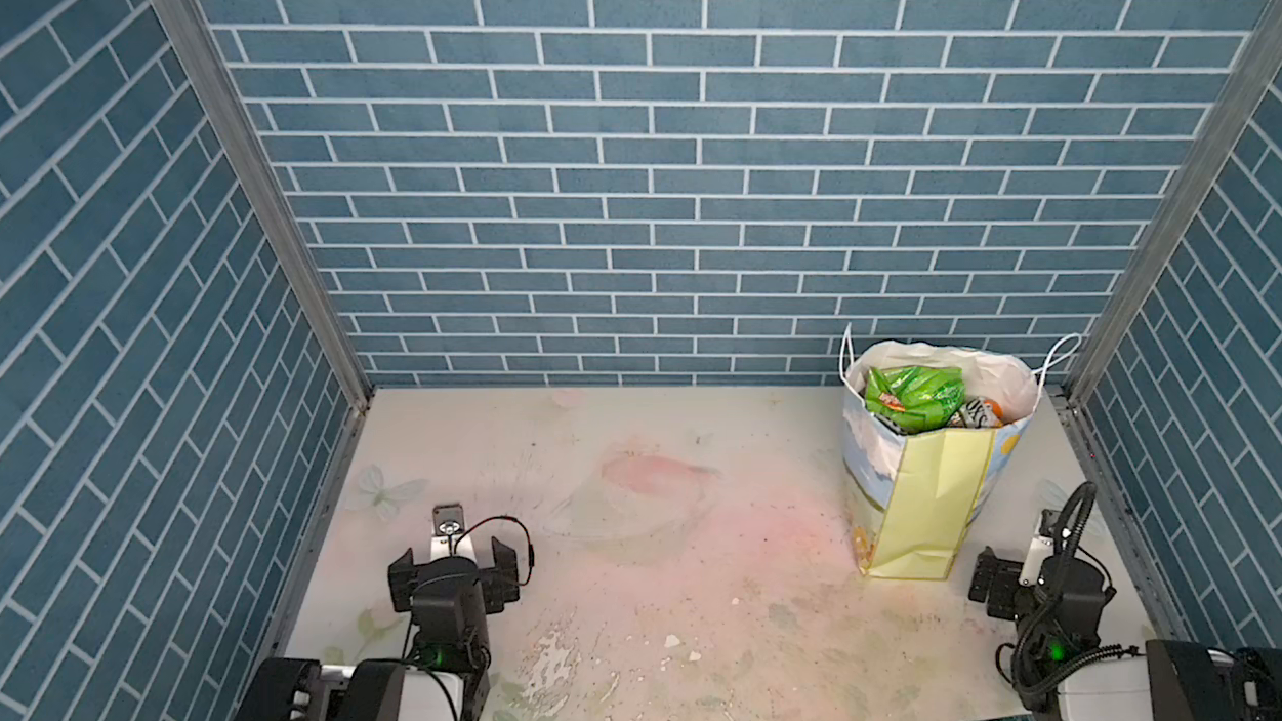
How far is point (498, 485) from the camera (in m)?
1.128
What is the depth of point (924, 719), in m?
0.898
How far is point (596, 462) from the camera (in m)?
1.156
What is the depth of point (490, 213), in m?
1.042
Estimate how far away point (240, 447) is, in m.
0.959
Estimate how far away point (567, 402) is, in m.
1.239
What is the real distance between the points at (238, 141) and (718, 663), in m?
0.879
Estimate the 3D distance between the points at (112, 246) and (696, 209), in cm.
66.0
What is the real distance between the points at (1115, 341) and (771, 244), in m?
0.578
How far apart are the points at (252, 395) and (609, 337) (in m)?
0.509
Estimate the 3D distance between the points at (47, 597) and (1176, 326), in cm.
133.0
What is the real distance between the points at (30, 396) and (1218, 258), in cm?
129.5
